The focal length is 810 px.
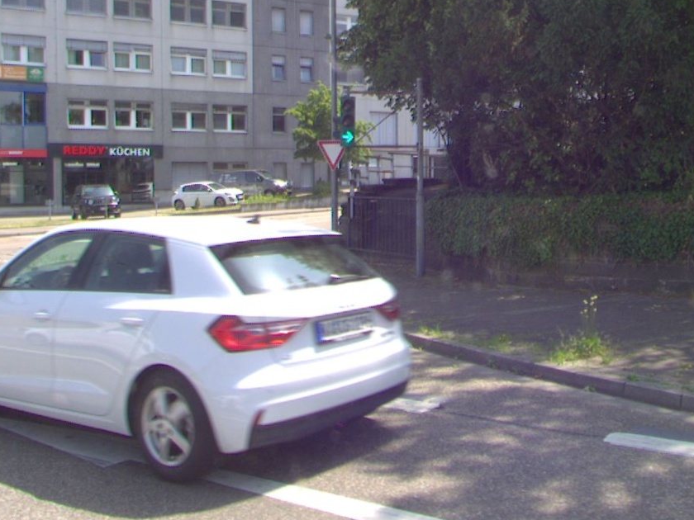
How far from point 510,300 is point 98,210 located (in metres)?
31.9

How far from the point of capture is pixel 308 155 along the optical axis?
49.2 meters

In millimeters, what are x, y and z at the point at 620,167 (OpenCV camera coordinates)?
(3954, -1269, 11350)

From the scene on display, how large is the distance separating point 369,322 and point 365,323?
0.03 m

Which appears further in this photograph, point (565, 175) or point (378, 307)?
point (565, 175)

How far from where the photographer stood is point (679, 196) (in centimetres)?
1088

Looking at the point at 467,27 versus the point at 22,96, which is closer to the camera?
the point at 467,27

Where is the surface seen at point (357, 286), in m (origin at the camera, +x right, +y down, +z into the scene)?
(0.07, 0.14, 4.75)

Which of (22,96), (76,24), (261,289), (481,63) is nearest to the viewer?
(261,289)

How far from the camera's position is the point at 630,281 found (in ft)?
36.6

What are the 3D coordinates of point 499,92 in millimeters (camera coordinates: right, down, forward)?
(2543, -2668, 13168)

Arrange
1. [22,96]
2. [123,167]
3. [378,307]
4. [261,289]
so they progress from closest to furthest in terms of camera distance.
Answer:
[261,289]
[378,307]
[22,96]
[123,167]

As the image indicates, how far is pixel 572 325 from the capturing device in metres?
8.91

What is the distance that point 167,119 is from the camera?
5130 cm

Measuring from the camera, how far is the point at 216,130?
52.7m

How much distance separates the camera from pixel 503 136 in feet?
43.4

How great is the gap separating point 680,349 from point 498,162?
607 cm

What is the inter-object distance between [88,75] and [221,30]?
8.61 metres

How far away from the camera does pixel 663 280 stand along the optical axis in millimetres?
10828

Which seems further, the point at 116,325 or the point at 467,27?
the point at 467,27

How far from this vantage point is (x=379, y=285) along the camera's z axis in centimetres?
498

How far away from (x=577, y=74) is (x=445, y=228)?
15.1 ft

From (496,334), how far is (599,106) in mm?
4701
